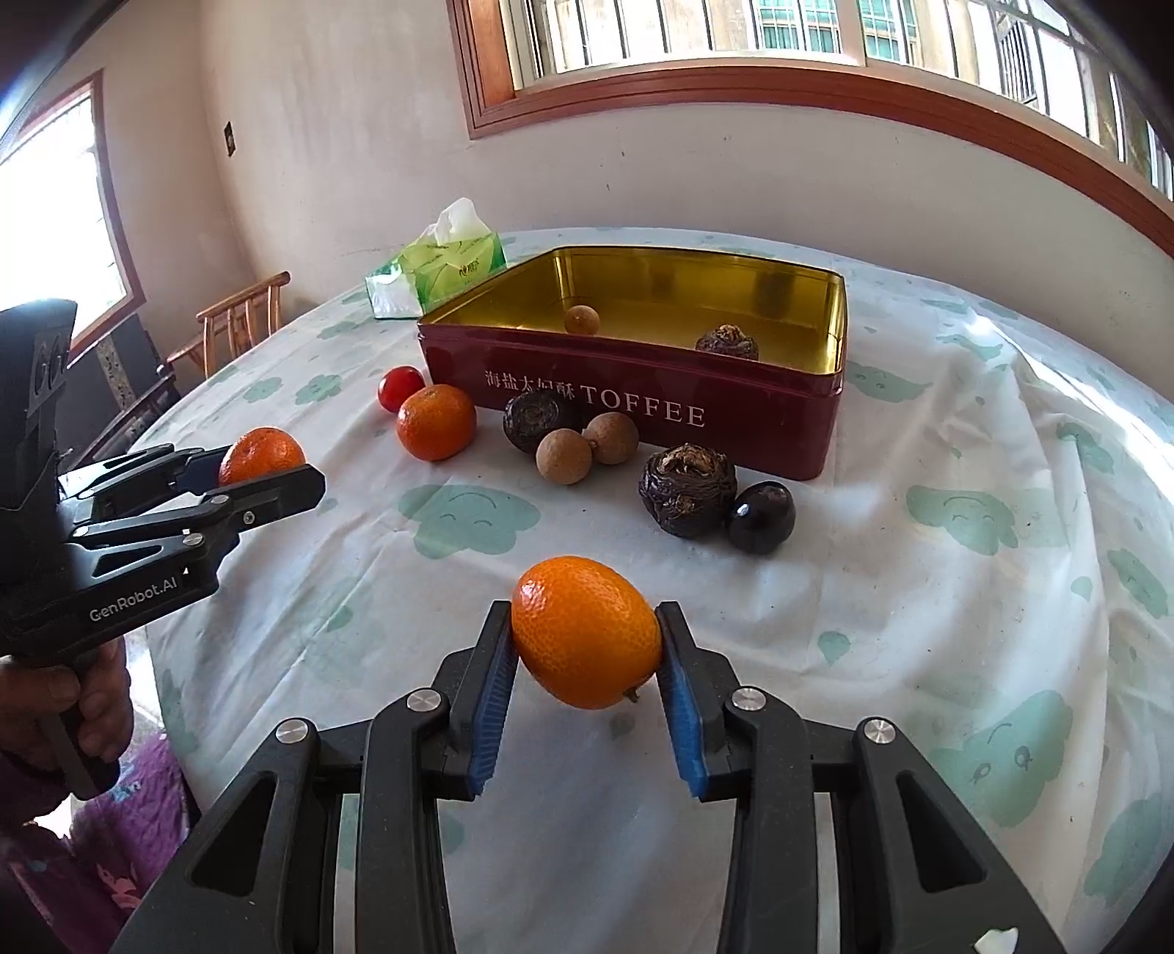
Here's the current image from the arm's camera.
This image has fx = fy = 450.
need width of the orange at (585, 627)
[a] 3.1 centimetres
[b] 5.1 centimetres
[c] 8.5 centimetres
[a]

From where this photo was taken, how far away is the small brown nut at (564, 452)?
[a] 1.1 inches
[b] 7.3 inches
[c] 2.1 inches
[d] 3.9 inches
[b]

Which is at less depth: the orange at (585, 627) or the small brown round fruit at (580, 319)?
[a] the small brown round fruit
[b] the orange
[b]

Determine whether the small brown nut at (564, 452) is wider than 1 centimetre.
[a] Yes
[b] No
[a]

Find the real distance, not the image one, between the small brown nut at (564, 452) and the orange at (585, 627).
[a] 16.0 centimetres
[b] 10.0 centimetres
[b]

